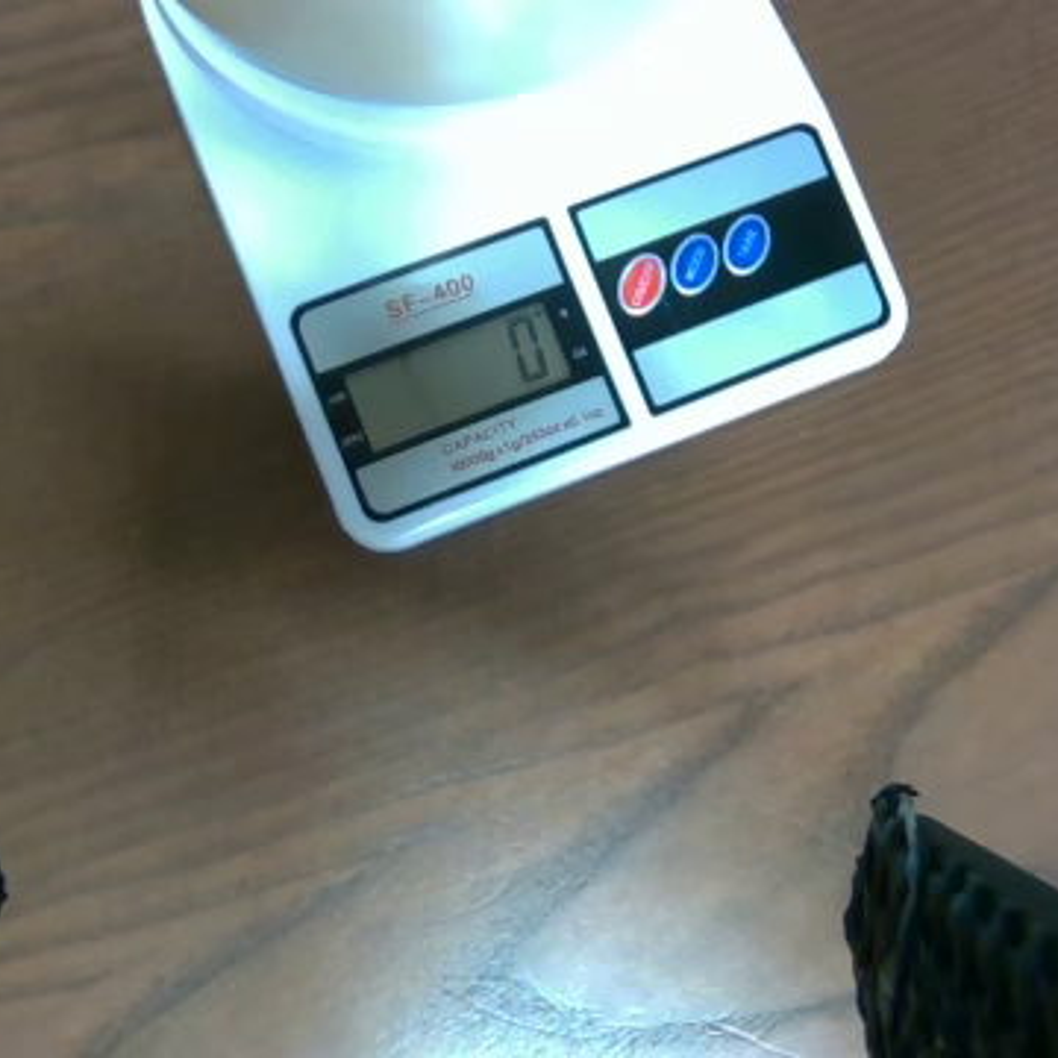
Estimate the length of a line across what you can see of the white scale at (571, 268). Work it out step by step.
True size ≈ 15.0 cm
Edges: (250, 285), (803, 69)
Size in pixels = √((803 - 250)² + (285 - 69)²) = 594 px
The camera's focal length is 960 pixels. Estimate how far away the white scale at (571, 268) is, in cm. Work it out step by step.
Depth = focal length · true size / size in pixels = 960 · 15.0 / 594 = 24.2 cm
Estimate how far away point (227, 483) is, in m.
0.241
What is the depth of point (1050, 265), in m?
0.255
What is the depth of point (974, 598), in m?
0.239
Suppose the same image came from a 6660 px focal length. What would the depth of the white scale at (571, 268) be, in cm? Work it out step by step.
Depth = focal length · true size / size in pixels = 6660 · 15.0 / 594 = 168.2 cm
